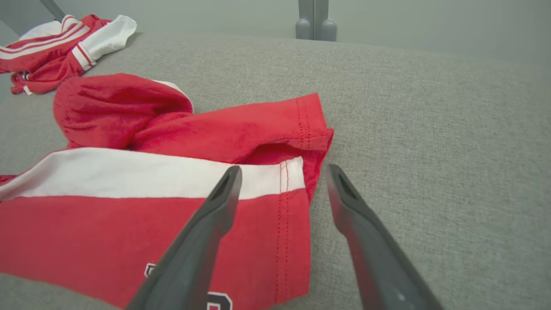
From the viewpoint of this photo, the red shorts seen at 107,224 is 13.1 cm away.
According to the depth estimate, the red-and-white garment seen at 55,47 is 29.5 cm from the camera.
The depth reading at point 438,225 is 13.8 cm.
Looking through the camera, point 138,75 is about 27.2 cm away.
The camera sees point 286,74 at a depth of 23.8 cm.
